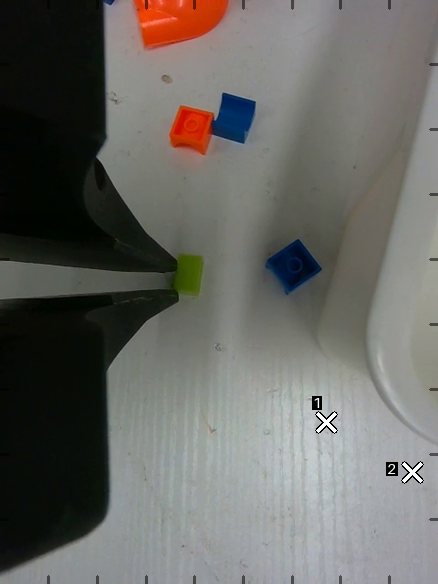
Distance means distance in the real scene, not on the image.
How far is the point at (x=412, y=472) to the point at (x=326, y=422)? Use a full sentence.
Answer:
Between the point at (x=412, y=472) and the point at (x=326, y=422), the distance is 1.4 in.
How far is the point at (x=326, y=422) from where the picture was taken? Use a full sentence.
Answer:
Seen from the camera, the point at (x=326, y=422) lies at a depth of 5.6 in.
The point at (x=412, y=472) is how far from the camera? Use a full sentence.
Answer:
The distance from the camera to the point at (x=412, y=472) is 5.4 in.
